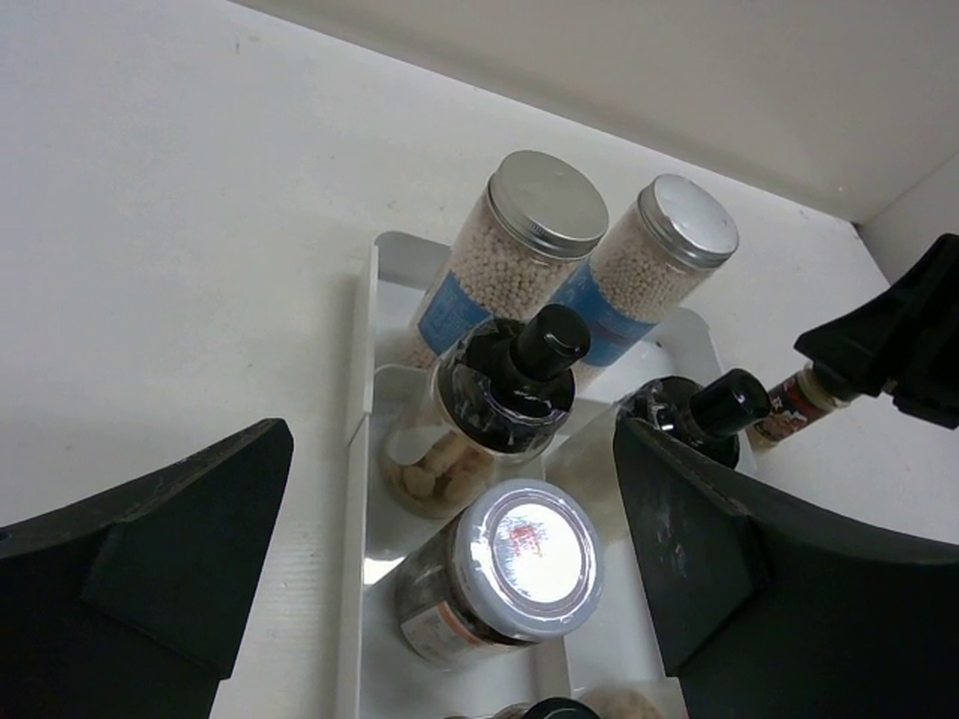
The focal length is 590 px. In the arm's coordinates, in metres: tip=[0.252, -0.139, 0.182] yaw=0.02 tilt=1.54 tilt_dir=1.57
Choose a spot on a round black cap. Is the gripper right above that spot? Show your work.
Round black cap: pixel (727, 405)
Where the gripper would land: (308, 604)
Error right in the picture ≈ 0.139 m
Error up in the picture ≈ 0.061 m
Picture right, in the arm's axes = (cos(yaw), sin(yaw)) = (cos(0.02), sin(0.02)) = (1.000, 0.020)
Picture up, in the arm's axes = (-sin(yaw), cos(yaw)) = (-0.020, 1.000)
Move = error right × picture right + error up × picture up = 0.139 × (1.000, 0.020) + 0.061 × (-0.020, 1.000) = (0.138, 0.064) m
Goal = tip + move = (0.252, -0.139) + (0.138, 0.064) = (0.390, -0.075) m
Distance to move = √(0.138² + 0.064²) = 0.152 m
Lined up (within 0.02 m)? 0.152 ≥ 0.02, so no
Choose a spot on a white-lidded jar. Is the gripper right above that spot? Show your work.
White-lidded jar: pixel (537, 217)
Where the gripper would land: (308, 604)
Error right in the picture ≈ 0.045 m
Error up in the picture ≈ 0.125 m
Picture right, in the arm's axes = (cos(yaw), sin(yaw)) = (cos(0.02), sin(0.02)) = (1.000, 0.020)
Picture up, in the arm's axes = (-sin(yaw), cos(yaw)) = (-0.020, 1.000)
Move = error right × picture right + error up × picture up = 0.045 × (1.000, 0.020) + 0.125 × (-0.020, 1.000) = (0.042, 0.126) m
Goal = tip + move = (0.252, -0.139) + (0.042, 0.126) = (0.294, -0.013) m
Distance to move = √(0.042² + 0.126²) = 0.133 m
Lined up (within 0.02 m)? 0.133 ≥ 0.02, so no
